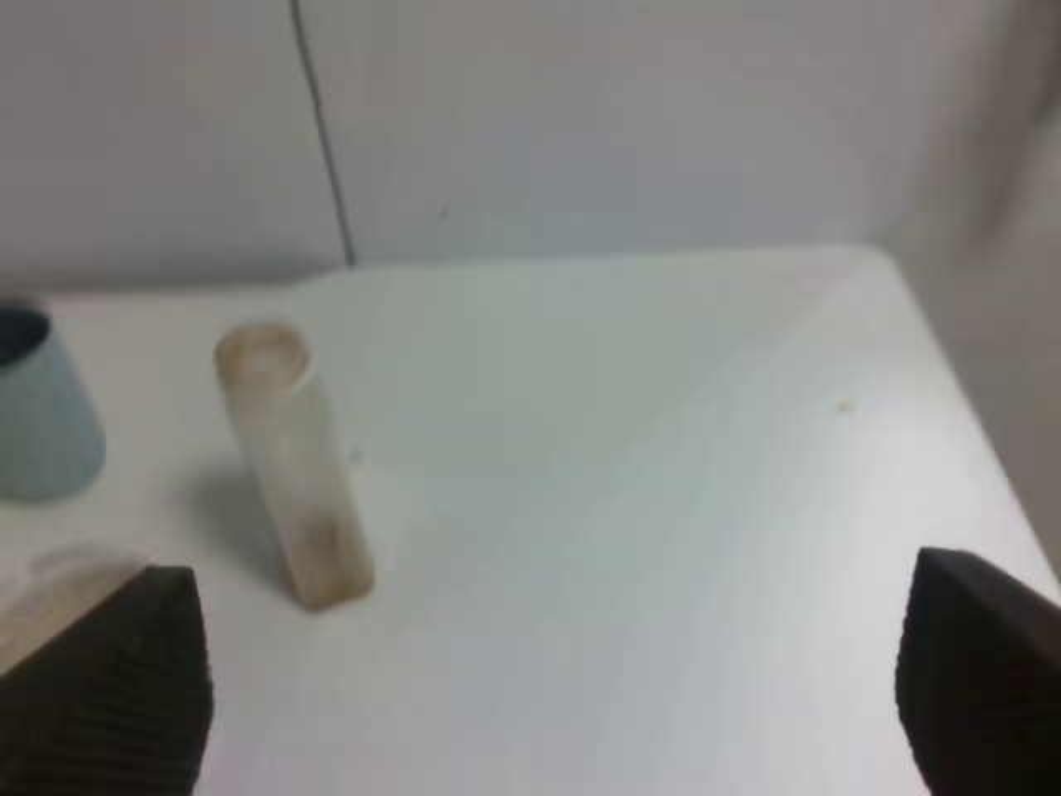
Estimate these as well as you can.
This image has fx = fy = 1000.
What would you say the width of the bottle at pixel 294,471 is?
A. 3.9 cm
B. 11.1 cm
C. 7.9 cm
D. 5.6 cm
A. 3.9 cm
